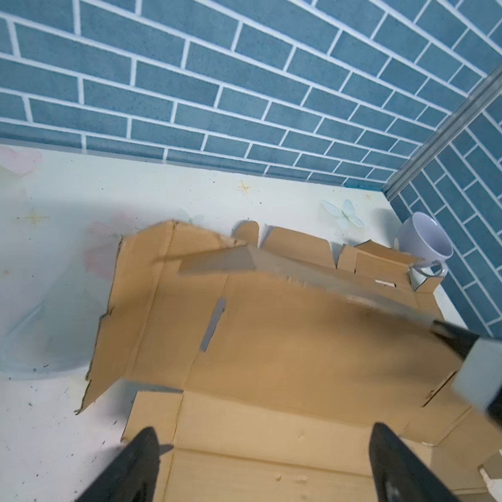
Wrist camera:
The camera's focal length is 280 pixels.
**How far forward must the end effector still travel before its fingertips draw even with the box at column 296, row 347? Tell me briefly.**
Approximately 154 mm.

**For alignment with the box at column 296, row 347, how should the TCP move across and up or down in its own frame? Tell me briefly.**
Move the gripper 37 mm right and 96 mm down.

